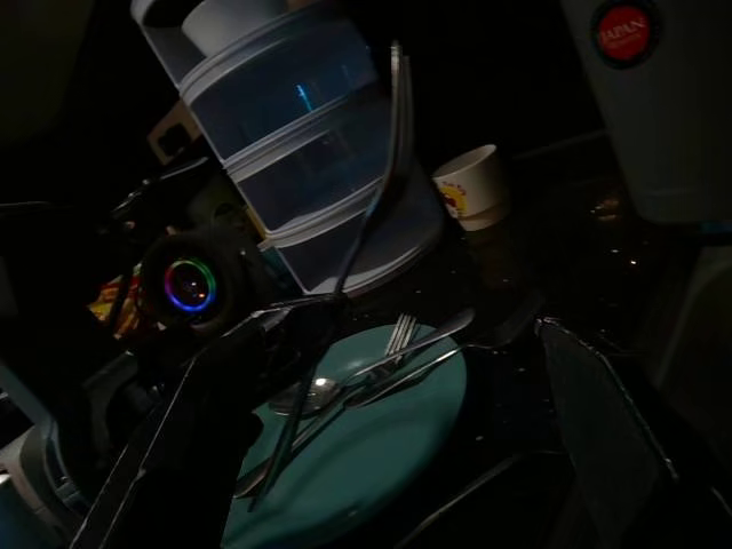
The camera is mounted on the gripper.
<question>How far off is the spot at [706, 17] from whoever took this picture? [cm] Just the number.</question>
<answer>28.6</answer>
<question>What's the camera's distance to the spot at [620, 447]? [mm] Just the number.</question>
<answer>73</answer>
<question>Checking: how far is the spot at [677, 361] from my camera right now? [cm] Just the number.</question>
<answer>30.8</answer>
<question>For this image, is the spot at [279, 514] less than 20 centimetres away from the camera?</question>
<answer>No.</answer>
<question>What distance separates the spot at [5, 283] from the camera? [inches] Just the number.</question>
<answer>6.6</answer>
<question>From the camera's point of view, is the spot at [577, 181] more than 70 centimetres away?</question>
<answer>No.</answer>
